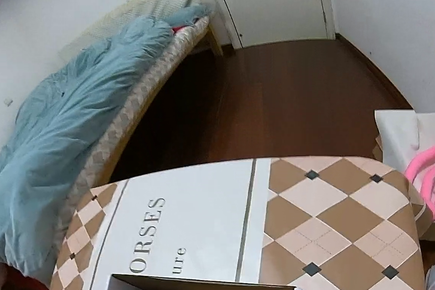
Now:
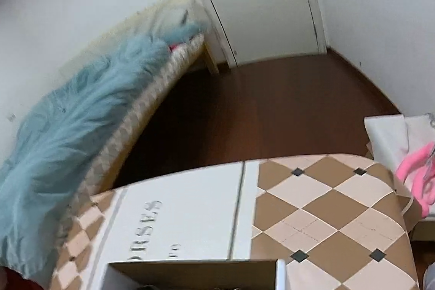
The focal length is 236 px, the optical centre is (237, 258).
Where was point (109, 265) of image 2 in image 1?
[114, 275]
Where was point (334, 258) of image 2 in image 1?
[346, 273]
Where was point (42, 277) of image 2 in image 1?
[42, 274]
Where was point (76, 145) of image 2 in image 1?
[75, 134]
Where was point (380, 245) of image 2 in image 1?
[393, 262]
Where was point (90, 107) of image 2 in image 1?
[90, 92]
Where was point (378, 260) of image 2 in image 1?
[390, 277]
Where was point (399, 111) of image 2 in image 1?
[410, 106]
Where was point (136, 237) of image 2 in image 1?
[139, 238]
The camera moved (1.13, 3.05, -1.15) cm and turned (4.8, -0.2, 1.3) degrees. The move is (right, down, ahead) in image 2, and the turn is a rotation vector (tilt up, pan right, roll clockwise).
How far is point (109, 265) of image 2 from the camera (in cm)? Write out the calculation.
Same point in image 1: (114, 275)
Lens distortion: too large to triangulate
Estimated depth ≈ 21.7 cm
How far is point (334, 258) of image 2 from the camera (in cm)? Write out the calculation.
Same point in image 1: (346, 273)
Lens distortion: too large to triangulate
Estimated depth ≈ 22.4 cm
